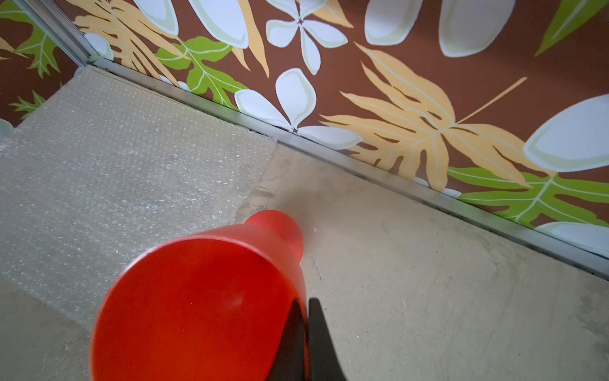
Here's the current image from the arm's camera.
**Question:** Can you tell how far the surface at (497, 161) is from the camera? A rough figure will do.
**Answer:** 25 cm

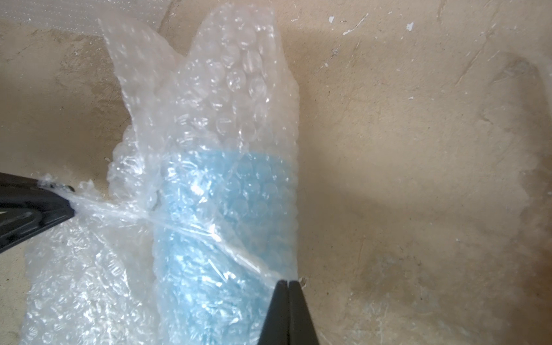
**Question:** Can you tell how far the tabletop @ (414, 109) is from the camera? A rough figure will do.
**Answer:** 17 cm

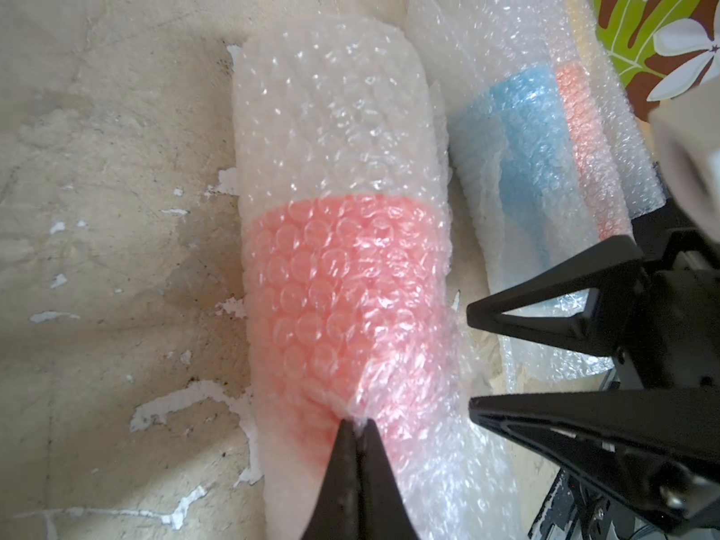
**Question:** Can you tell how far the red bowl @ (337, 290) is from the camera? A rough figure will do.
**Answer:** 10 cm

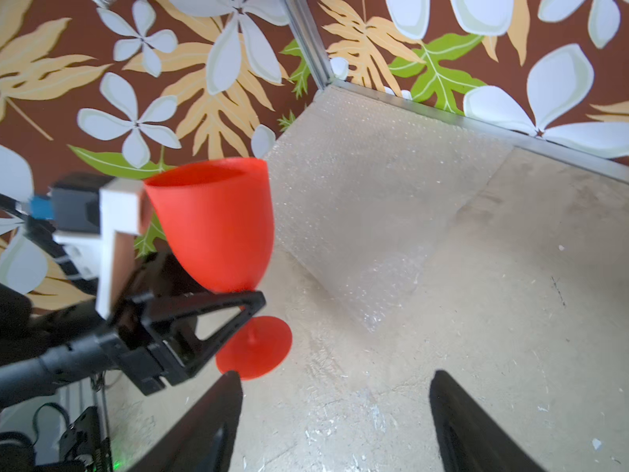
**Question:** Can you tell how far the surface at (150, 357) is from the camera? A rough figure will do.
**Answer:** 19 cm

